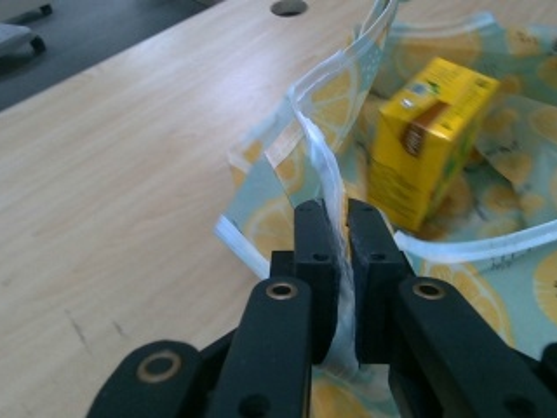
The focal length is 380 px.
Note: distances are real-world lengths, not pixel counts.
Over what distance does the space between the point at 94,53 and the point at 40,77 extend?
0.22 metres

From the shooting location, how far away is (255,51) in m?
0.44

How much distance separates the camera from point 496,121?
27.3cm

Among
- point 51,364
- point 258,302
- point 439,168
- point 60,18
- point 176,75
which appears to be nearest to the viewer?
point 258,302

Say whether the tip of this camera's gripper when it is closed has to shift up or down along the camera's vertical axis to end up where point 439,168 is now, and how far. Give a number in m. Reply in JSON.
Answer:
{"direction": "up", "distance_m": 0.030}

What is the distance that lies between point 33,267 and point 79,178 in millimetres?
88

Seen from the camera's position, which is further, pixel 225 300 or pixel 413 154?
pixel 225 300

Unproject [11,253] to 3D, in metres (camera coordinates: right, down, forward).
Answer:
(-0.206, 0.034, 0.299)

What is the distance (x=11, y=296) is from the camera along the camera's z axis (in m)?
0.28

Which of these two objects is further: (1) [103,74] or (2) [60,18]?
(2) [60,18]

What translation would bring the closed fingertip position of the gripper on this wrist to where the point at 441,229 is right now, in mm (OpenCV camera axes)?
(101, 7, 150)

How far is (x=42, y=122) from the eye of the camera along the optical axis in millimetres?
394

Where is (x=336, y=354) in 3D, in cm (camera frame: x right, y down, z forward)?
(1.4, 3.5, 9.1)

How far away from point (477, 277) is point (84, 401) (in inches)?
9.79

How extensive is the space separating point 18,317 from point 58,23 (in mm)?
1862

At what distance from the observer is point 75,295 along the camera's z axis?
0.27 meters

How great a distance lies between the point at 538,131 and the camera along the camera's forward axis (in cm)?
26.2

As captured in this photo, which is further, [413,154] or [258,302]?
[413,154]

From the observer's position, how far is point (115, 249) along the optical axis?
0.959ft

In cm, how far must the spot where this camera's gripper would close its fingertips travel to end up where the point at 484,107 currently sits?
15.8

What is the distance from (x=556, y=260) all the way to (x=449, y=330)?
21.4 centimetres

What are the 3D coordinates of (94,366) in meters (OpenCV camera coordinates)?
(-0.115, 0.099, 0.241)

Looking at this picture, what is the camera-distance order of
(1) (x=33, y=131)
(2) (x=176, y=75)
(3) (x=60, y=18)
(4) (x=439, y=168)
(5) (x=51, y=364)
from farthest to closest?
(3) (x=60, y=18), (2) (x=176, y=75), (1) (x=33, y=131), (5) (x=51, y=364), (4) (x=439, y=168)

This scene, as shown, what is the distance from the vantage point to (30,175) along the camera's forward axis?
350 mm

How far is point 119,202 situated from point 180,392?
0.967ft

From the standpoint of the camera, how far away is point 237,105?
38.5cm

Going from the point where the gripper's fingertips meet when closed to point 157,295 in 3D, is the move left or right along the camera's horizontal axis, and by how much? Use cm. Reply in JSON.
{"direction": "left", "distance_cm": 9.8}
